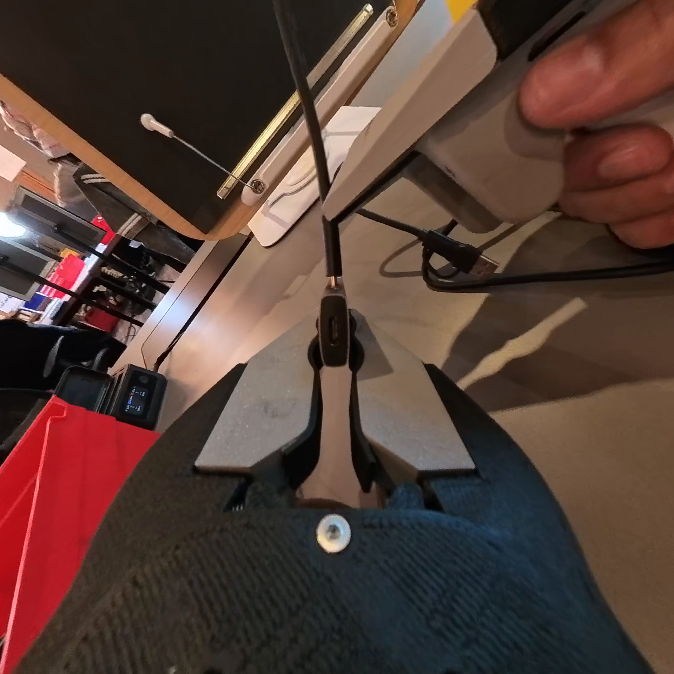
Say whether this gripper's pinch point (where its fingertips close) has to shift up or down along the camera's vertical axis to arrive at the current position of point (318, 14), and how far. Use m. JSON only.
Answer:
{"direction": "up", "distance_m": 0.262}

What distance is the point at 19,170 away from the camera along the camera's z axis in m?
3.168

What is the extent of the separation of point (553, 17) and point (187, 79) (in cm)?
26.2

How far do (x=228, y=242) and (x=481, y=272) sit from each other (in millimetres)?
412

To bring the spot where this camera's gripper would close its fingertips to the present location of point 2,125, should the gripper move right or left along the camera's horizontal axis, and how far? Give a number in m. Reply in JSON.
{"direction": "left", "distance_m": 3.549}

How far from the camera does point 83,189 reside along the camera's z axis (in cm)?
126.1

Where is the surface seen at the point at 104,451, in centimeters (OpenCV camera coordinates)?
(-19.1, 9.4, 23.2)

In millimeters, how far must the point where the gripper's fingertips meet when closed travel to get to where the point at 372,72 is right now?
471

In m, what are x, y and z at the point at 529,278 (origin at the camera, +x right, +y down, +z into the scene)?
(0.108, -0.033, 0.158)

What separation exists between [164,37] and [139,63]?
27 millimetres

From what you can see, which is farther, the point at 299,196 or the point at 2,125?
the point at 2,125

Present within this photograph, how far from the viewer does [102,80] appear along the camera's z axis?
20.8 cm

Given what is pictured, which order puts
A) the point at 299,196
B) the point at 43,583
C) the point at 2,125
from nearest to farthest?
the point at 43,583 → the point at 299,196 → the point at 2,125

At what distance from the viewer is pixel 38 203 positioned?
125.1 cm

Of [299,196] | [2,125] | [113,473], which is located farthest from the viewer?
[2,125]

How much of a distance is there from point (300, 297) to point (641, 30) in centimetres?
24.5

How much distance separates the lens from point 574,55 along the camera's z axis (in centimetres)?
7.4

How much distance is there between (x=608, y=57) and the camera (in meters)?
0.072

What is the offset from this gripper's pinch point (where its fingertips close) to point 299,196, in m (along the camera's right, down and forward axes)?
(-0.050, -0.173, 0.225)

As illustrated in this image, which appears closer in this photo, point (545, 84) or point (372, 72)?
point (545, 84)

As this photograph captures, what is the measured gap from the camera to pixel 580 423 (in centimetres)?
12.4

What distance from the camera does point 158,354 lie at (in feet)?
1.415

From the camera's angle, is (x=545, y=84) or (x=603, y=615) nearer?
(x=603, y=615)

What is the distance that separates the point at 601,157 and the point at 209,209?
267mm

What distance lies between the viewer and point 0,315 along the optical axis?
2.037 m

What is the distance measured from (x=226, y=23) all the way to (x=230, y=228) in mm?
152

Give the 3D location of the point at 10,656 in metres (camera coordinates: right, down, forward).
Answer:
(-0.128, 0.125, 0.111)
